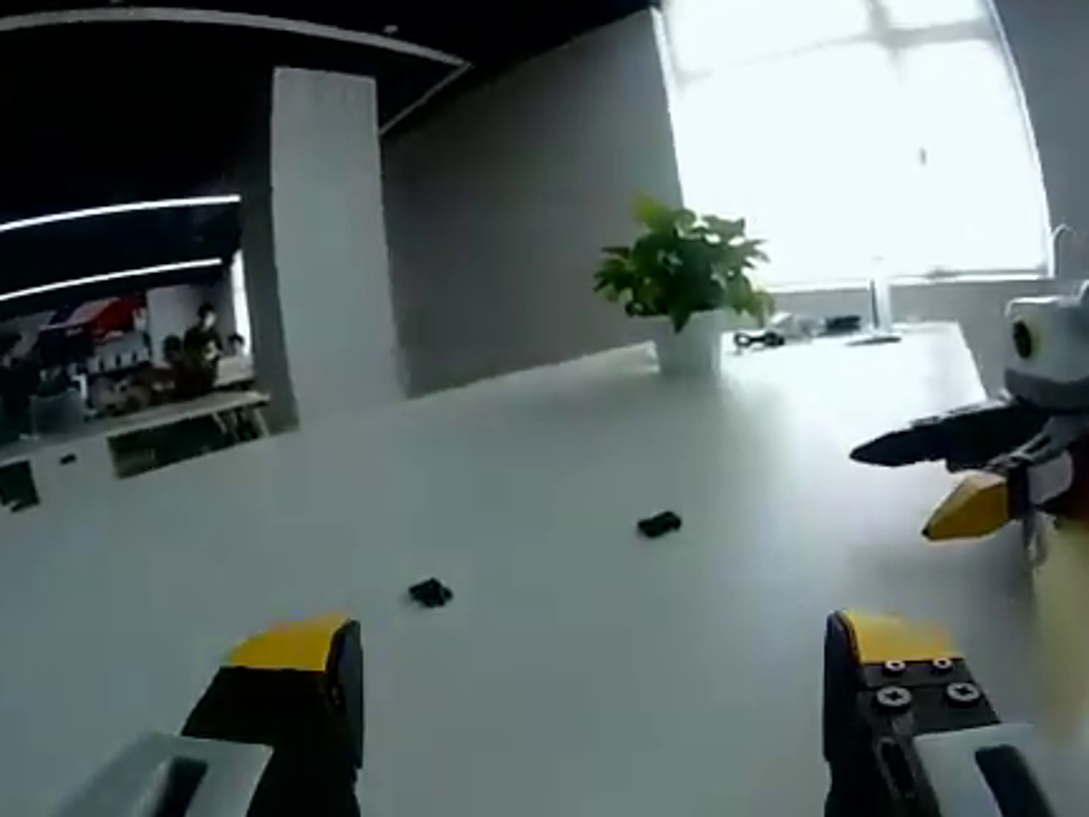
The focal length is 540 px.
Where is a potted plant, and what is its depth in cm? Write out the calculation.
Location: (689, 260)
Opposite edges: (646, 319), (740, 220)
Apparent span = √((740 - 646)² + (319 - 220)²) = 137 px
Actual span ≈ 28.3 cm
Depth = focal length · actual span / apparent span = 540 · 28.3 / 137 = 111.5 cm
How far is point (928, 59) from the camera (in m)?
1.67
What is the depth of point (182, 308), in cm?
407.7
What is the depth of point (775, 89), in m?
2.17
